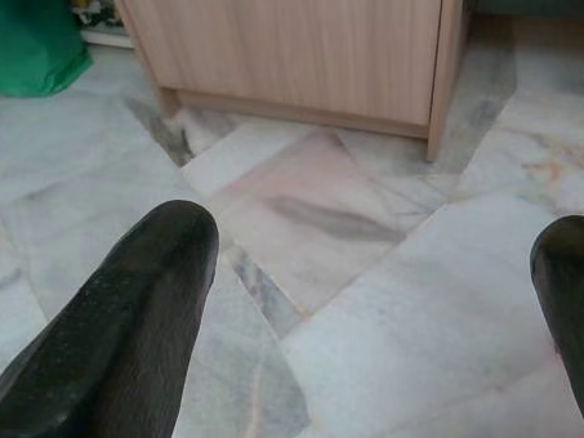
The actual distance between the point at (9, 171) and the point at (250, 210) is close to 0.514 m.
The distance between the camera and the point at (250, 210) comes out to 0.954 m.
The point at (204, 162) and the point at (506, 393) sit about 0.677 m from each other.
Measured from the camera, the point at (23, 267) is 0.944 m away.
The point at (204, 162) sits 1.041 m from the camera.
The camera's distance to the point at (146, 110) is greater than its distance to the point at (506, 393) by 0.467 m.
